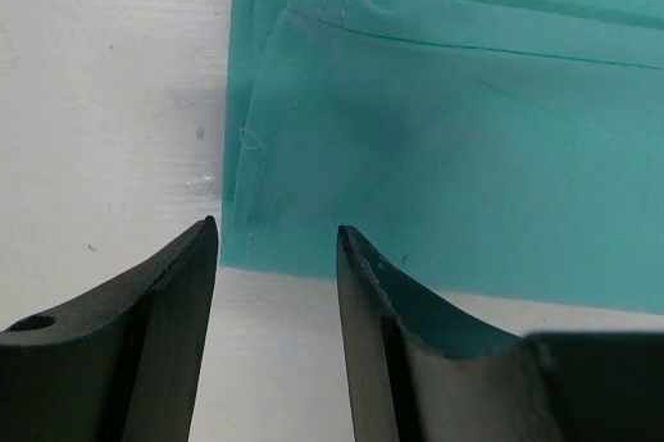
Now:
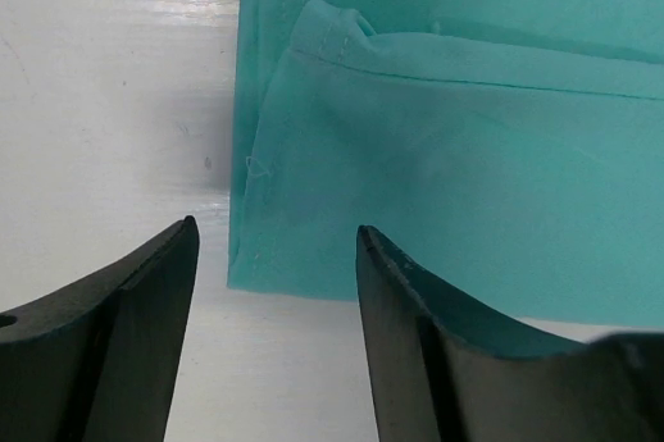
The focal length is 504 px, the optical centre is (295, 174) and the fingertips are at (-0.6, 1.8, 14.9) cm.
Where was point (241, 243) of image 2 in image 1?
[234, 219]
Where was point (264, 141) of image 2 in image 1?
[259, 111]
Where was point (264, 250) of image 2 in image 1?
[258, 228]
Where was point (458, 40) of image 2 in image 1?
[466, 2]
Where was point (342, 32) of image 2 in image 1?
out of view
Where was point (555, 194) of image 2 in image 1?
[565, 171]
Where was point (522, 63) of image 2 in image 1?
[534, 29]
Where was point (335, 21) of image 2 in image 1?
out of view
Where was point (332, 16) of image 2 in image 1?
out of view
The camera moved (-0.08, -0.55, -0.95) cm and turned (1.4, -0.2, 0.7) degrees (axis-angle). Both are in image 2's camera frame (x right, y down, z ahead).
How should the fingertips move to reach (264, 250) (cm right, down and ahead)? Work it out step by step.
Same point in image 1: (258, 228)
Lens distortion: small
With the camera's turn undone = (258, 228) rotated by (-1.4, 0.2, -0.7) degrees = (260, 241)
Disparity in y = 241 - 250 = -9 px, too small to triangulate
Estimated depth ≈ 19.5 cm
Right of the camera = (x - centre x) * depth / focal length = (264 - 295) * 19.5 / 504 = -1.2 cm
Down from the camera = (y - centre y) * depth / focal length = (250 - 174) * 19.5 / 504 = 2.9 cm
Offset = (right, down, depth) - fingertips = (-1.2, 2.9, 19.5) - (-0.6, 1.8, 14.9) = (-0.6, 1.1, 4.6) cm
Between the fingers? no
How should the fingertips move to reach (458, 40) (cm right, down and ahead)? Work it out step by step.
Same point in image 1: (466, 2)
Lens distortion: small
With the camera's turn undone = (466, 2) rotated by (-1.4, 0.2, -0.7) degrees = (465, 13)
Disparity in y = 13 - 40 = -27 px
Pixels from centre = 13 - 174 = -161 px
Depth = (focal length * move down - pixels from centre * move ahead) / disparity = (504 * (-0.55) - (-161) * (-0.95)) / (-27) = (-277.2 - 152.95) / (-27) = -430.15 / (-27) = 15.9 cm
Right of the camera = (x - centre x) * depth / focal length = (458 - 295) * 15.9 / 504 = 5.1 cm
Down from the camera = (y - centre y) * depth / focal length = (40 - 174) * 15.9 / 504 = -4.2 cm
Offset = (right, down, depth) - fingertips = (5.1, -4.2, 15.9) - (-0.6, 1.8, 14.9) = (5.7, -6.0, 1.0) cm
Between the fingers? no
